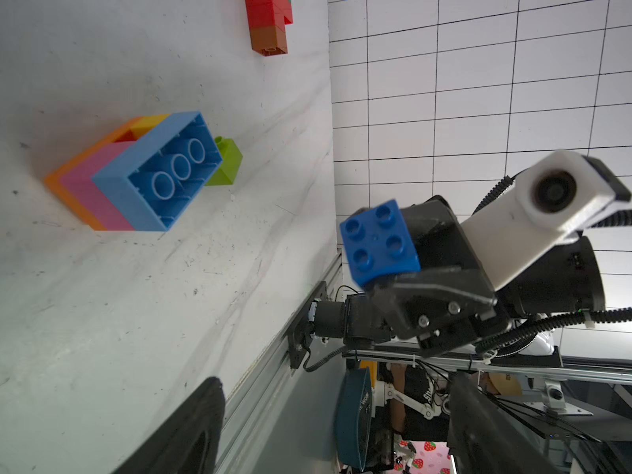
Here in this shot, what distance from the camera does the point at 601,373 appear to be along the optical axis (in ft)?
2.02

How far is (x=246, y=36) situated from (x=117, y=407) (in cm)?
33.5

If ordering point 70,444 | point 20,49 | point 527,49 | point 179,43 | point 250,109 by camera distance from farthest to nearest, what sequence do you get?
point 527,49 → point 250,109 → point 179,43 → point 70,444 → point 20,49

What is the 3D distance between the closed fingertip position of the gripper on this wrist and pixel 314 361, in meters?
0.50

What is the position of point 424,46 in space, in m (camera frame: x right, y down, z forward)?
(0.263, -0.427, 0.620)

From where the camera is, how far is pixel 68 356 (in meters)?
0.15

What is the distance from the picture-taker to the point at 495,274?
0.544 feet

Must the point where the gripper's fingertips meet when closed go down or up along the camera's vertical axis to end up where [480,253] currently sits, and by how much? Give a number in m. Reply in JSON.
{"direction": "up", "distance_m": 0.040}

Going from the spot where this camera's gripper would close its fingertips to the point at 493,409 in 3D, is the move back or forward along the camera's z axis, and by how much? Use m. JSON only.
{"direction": "back", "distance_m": 0.021}

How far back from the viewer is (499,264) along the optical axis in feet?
0.54

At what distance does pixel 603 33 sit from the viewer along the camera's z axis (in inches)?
20.55

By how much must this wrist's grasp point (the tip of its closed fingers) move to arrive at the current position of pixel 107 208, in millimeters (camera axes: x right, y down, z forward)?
(-109, -64, 44)

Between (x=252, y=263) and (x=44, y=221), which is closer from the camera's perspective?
(x=44, y=221)

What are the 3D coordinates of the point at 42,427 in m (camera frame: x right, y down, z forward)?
(-0.129, 0.084, 0.136)

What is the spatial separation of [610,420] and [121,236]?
2.482 ft

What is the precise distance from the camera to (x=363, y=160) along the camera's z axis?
715mm

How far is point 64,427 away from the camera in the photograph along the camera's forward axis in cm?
14.5

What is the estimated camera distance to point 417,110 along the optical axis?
0.65 metres

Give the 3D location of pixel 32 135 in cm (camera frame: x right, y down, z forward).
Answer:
(-12.7, -4.3, 13.1)

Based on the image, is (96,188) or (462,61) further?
(462,61)

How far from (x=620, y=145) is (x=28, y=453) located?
0.97 meters

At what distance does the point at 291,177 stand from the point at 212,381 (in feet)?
1.23

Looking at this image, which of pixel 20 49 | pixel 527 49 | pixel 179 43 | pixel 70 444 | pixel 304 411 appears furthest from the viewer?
pixel 527 49

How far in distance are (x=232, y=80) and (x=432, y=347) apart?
0.29m

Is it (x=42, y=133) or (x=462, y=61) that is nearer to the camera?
(x=42, y=133)

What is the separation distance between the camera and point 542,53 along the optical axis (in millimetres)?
559

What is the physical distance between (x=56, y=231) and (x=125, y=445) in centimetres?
13.0
